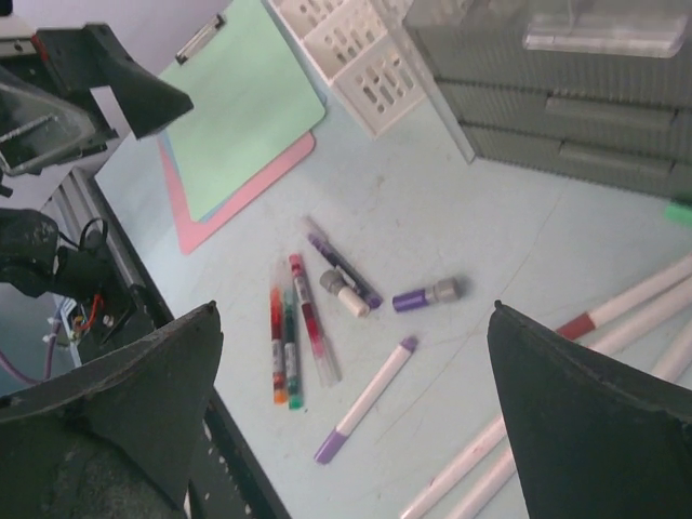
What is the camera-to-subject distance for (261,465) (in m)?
0.411

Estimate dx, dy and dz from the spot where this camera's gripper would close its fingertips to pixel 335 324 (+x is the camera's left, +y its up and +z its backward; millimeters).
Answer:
(12, -42, -275)

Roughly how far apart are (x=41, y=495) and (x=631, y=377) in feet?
0.324

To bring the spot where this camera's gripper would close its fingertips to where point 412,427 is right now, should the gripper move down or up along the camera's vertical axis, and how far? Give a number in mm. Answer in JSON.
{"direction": "down", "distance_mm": 111}

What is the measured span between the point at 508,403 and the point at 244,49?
65.0 centimetres

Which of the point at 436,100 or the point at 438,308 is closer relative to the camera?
the point at 436,100

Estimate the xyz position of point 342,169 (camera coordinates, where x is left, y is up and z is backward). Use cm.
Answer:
(0.4, 9.5, -49.3)

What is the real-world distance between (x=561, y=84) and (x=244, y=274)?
36.2cm

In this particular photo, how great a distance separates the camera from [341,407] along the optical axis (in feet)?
1.282

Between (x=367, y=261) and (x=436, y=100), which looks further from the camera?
(x=367, y=261)

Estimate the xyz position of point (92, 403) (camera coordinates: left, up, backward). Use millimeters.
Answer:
(41, -24, -77)

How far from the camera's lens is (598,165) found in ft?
1.046

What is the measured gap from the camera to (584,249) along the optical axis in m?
0.334

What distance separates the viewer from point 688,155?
0.256m

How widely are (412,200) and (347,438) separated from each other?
0.215m

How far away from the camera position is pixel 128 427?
0.289 ft

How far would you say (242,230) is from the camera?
541 mm

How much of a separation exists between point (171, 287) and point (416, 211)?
32.3 centimetres

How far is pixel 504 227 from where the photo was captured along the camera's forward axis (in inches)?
14.69

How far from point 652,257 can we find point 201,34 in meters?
0.668

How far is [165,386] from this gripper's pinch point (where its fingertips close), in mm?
63

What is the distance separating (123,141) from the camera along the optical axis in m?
0.782

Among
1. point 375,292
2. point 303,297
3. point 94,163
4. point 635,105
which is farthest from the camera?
point 94,163

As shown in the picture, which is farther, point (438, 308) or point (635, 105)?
point (438, 308)

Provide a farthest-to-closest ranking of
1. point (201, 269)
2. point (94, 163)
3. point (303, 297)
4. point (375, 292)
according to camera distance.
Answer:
point (94, 163)
point (201, 269)
point (303, 297)
point (375, 292)

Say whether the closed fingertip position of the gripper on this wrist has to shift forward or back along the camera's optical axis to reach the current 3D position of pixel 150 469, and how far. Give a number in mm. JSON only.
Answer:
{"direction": "back", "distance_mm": 51}

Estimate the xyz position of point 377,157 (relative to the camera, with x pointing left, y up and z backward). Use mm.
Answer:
(-33, 104, -473)
